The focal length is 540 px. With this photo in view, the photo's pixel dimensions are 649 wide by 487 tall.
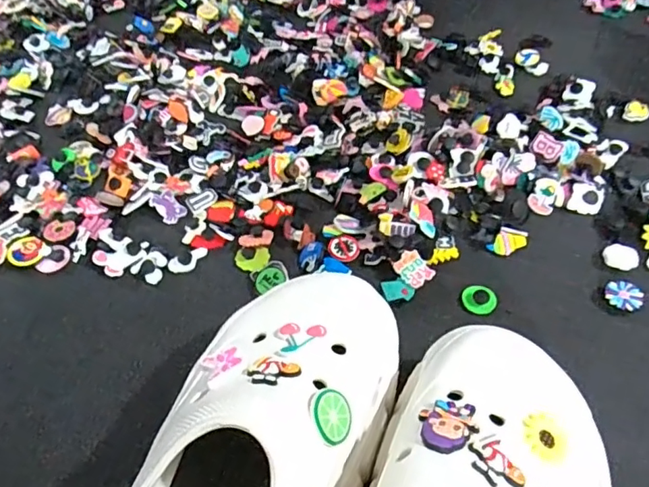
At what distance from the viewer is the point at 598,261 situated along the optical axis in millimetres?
412

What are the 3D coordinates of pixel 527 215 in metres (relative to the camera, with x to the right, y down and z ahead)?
(0.167, -0.023, 0.445)

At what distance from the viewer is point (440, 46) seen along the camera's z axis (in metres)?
0.607

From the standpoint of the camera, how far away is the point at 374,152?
49.6 cm

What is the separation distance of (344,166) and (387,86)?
12.9cm

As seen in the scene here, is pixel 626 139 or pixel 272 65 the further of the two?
pixel 272 65

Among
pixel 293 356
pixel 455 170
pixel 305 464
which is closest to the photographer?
pixel 305 464

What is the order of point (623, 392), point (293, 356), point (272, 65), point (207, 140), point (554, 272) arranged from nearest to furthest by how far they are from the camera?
point (293, 356) → point (623, 392) → point (554, 272) → point (207, 140) → point (272, 65)

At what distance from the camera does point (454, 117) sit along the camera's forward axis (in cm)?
53.0

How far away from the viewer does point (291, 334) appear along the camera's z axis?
0.950ft

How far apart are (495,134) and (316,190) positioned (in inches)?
7.00

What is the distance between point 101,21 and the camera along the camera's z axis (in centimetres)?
67.4

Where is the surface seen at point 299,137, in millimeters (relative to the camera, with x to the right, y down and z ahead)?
(-24, -101, 515)

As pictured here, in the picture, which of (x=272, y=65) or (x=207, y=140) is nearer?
(x=207, y=140)

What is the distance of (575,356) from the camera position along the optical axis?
365 mm

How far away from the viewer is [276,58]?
0.603 m

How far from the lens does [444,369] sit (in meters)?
0.278

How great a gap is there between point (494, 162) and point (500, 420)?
0.256 metres

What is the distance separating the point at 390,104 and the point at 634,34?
323mm

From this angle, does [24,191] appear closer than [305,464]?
No

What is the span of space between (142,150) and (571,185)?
37.9 centimetres

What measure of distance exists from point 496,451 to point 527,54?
473 mm

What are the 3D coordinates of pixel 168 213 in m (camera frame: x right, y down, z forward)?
(-0.131, -0.025, 0.455)
